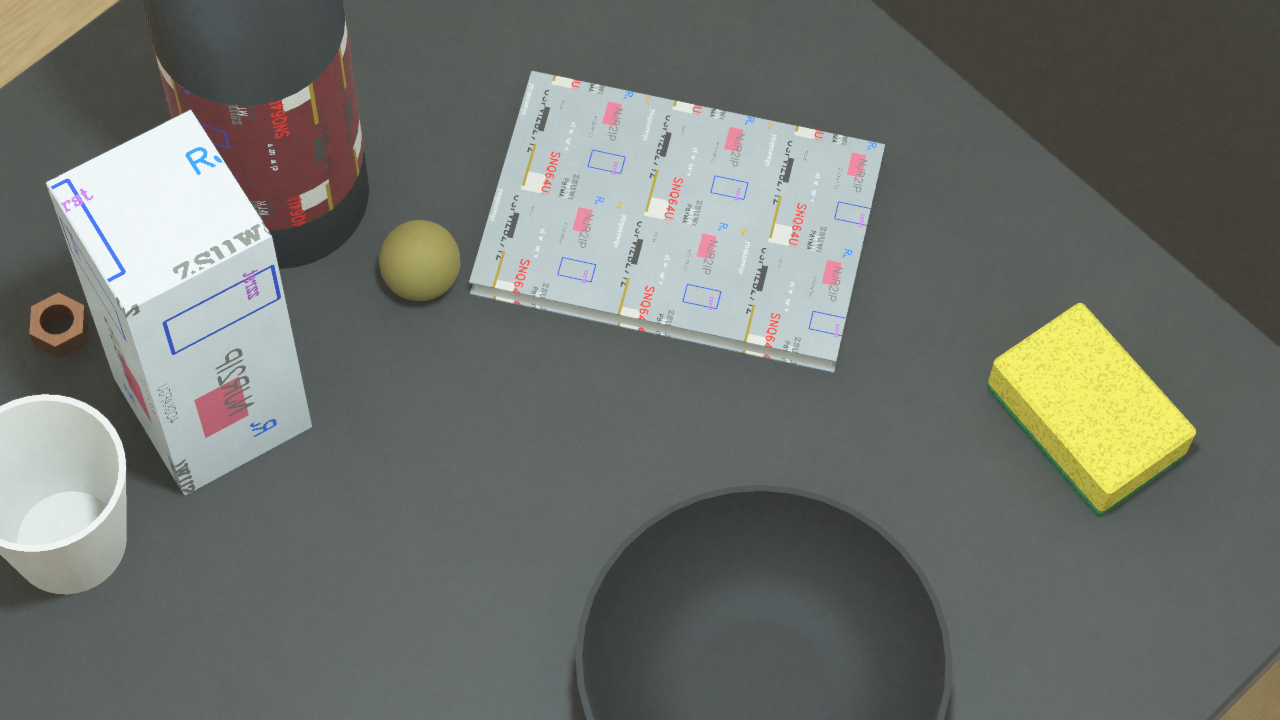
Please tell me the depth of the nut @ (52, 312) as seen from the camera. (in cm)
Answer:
137
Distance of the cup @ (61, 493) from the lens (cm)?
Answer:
133
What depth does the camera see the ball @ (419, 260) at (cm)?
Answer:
135
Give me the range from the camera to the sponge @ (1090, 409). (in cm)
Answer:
133
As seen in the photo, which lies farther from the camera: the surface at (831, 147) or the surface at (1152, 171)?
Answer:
surface at (1152, 171)
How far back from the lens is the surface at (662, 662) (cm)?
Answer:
130
